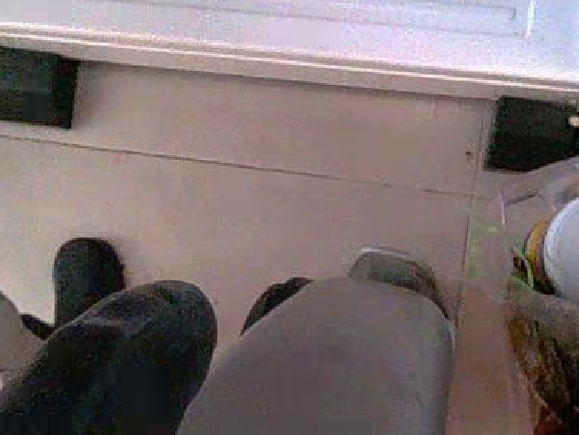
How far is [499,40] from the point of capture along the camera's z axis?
0.44m

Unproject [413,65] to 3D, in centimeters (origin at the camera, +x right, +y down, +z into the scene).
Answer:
(9.5, -11.6, 46.6)

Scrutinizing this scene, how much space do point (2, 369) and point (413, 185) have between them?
34.6 cm

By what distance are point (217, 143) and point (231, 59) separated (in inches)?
3.89

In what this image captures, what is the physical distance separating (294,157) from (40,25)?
0.23 m

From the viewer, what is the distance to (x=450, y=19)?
0.45 meters

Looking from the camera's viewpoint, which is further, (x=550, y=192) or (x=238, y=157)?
(x=238, y=157)

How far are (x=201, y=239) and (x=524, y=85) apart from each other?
0.32 m

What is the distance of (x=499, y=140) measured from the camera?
19.84 inches

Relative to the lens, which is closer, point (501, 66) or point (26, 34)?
point (501, 66)

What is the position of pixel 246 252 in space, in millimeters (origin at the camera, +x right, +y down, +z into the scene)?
(-39, 33, 591)

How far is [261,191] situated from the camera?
0.59m

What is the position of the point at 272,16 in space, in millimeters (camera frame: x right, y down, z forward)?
(-12, -156, 489)

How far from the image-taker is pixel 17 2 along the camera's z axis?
1.819ft

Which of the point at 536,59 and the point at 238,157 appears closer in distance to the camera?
the point at 536,59

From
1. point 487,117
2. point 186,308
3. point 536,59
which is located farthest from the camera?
point 487,117

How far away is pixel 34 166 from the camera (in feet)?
2.12

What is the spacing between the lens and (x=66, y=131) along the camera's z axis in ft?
2.08

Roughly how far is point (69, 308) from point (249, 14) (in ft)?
1.00

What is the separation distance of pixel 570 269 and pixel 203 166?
0.36 metres

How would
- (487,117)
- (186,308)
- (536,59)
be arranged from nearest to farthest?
1. (186,308)
2. (536,59)
3. (487,117)

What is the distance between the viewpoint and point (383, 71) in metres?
0.49

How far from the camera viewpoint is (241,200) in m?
0.59
